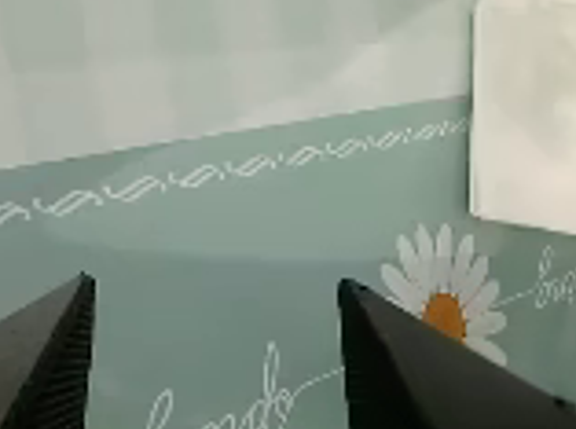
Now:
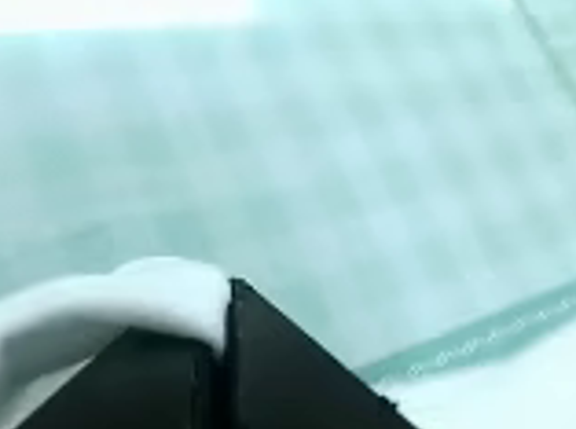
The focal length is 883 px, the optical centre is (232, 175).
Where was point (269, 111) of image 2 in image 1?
out of view
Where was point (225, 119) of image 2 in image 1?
out of view
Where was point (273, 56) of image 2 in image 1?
out of view
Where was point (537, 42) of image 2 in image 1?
out of view
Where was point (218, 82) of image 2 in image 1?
out of view
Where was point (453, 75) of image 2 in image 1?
out of view
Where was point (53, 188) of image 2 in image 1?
out of view
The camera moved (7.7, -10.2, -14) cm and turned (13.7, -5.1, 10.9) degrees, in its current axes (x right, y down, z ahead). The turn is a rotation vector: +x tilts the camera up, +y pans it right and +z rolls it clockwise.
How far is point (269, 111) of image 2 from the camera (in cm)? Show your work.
Match in image 1: out of view, so can't triangulate
Estimated depth ≈ 73.0 cm
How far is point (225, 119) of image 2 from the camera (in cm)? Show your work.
Match in image 1: out of view, so can't triangulate
Estimated depth ≈ 70.3 cm
